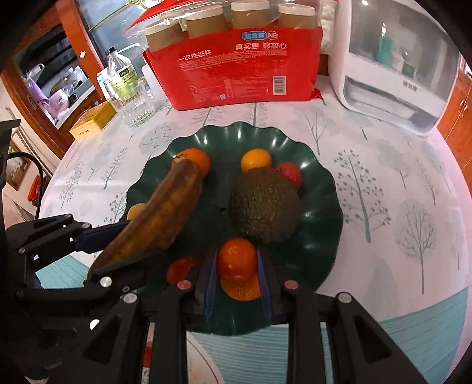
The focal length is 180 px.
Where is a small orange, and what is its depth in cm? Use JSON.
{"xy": [258, 157], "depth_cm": 18.7}
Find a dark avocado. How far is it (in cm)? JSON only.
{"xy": [264, 208], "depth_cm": 12.8}
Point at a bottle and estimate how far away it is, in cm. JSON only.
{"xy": [120, 69], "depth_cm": 29.7}
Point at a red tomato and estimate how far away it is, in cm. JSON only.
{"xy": [177, 271], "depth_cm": 14.2}
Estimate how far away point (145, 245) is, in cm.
10.3
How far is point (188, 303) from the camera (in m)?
0.070
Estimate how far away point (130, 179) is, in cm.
24.8
